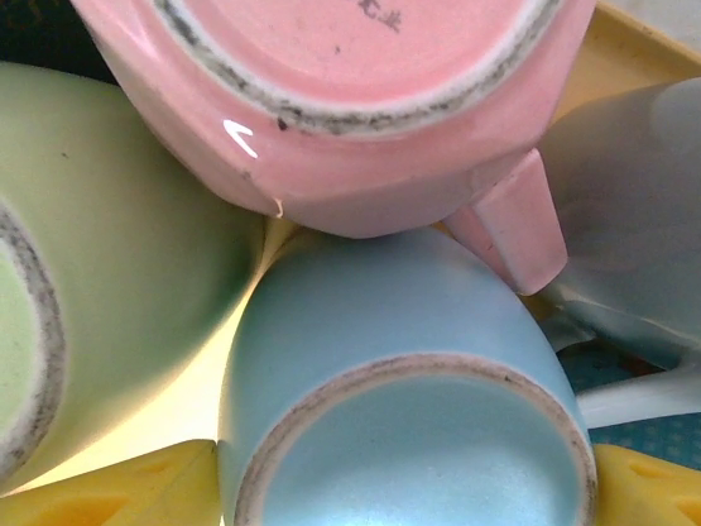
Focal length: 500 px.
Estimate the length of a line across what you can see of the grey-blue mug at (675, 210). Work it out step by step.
Real size ≈ 8.0 cm
Opposite edges: (674, 85), (679, 413)
Apparent size = √((679 - 674)² + (413 - 85)²) = 328 px
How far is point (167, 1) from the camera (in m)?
0.049
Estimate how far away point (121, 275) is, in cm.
7.2
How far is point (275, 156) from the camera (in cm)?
5.6
